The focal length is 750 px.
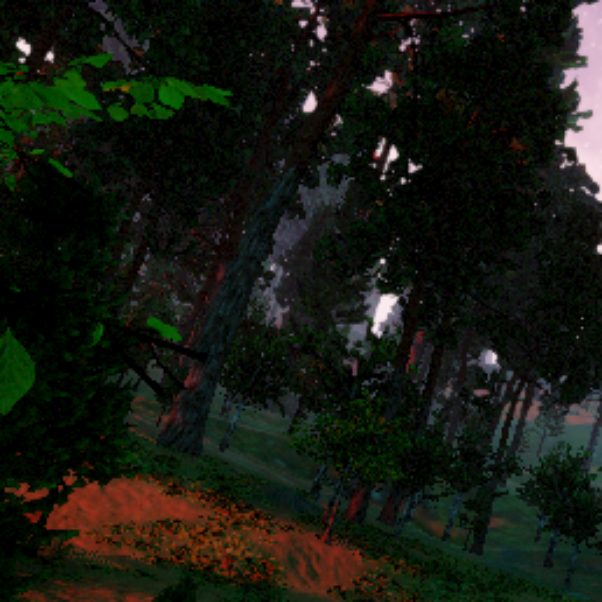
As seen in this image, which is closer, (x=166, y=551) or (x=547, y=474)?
(x=166, y=551)

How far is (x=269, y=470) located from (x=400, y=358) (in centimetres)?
1538

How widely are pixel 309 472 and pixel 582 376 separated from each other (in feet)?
66.2

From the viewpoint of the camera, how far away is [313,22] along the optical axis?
57576 mm

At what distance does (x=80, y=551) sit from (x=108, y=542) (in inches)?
65.7

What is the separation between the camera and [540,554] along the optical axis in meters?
46.9

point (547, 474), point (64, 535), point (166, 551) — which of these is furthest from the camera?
point (547, 474)

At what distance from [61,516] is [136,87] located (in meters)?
21.2

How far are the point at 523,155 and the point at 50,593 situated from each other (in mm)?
30960

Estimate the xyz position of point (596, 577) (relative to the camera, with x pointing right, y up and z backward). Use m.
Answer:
(18.02, -17.01, -42.37)

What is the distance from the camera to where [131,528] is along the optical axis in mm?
24708

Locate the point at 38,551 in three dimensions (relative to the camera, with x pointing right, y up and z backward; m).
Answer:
(-6.50, -6.54, -20.86)

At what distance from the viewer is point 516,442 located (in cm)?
6744

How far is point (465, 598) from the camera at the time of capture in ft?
86.5

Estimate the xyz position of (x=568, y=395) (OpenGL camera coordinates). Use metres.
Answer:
(17.04, -6.07, -44.94)

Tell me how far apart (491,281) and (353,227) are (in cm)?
3775

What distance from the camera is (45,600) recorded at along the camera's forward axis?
17622 mm

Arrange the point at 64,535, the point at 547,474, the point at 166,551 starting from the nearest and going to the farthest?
1. the point at 64,535
2. the point at 166,551
3. the point at 547,474

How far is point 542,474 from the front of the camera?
46139 millimetres

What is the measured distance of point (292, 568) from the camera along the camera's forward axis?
25.1m

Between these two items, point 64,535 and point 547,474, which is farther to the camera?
point 547,474

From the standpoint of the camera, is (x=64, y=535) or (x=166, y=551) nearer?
(x=64, y=535)

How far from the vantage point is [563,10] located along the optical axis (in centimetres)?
3836
